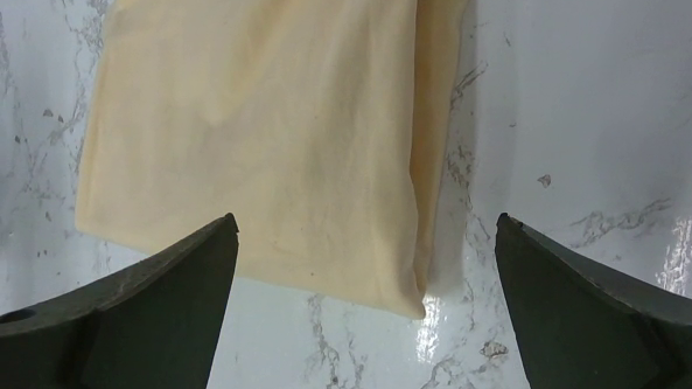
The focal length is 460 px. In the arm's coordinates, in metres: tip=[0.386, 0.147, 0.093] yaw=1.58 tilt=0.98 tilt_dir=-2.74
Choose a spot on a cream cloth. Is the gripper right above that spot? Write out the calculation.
Cream cloth: at (278, 64)
Spot straight below the gripper: (421, 215)
Error right in the image ~ -0.071 m
Error up in the image ~ 0.071 m
Image right, in the arm's axes = (cos(yaw), sin(yaw)) = (cos(1.58), sin(1.58)) = (-0.009, 1.000)
Image up, in the arm's axes = (-sin(yaw), cos(yaw)) = (-1.000, -0.009)
Move = error right * image right + error up * image up = -0.071 * (-0.009, 1.000) + 0.071 * (-1.000, -0.009) = (-0.070, -0.072) m
Target = tip + move = (0.386, 0.147) + (-0.070, -0.072) = (0.316, 0.075) m
Length of the move = sqrt((-0.070)**2 + (-0.072)**2) = 0.100 m
Lined up (within 0.02 m)? 0.100 >= 0.02, so no
